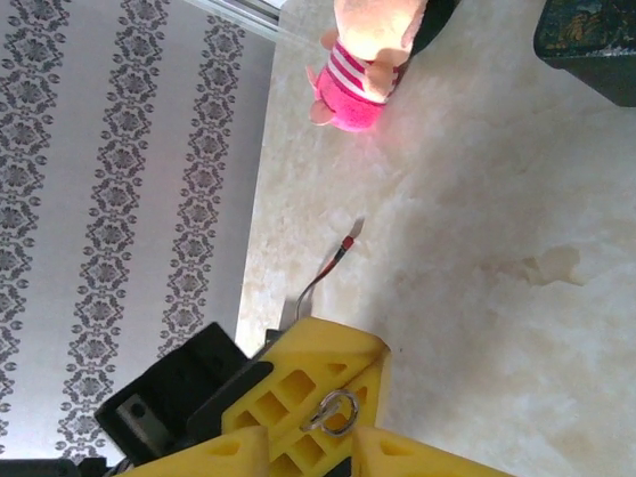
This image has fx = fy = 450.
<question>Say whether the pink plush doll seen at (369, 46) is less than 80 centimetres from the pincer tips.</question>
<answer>Yes</answer>
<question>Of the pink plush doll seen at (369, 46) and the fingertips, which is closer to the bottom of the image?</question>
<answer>The fingertips</answer>
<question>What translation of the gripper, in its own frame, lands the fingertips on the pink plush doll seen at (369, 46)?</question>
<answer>5.7 centimetres to the right, 8.6 centimetres up, 38.8 centimetres forward</answer>
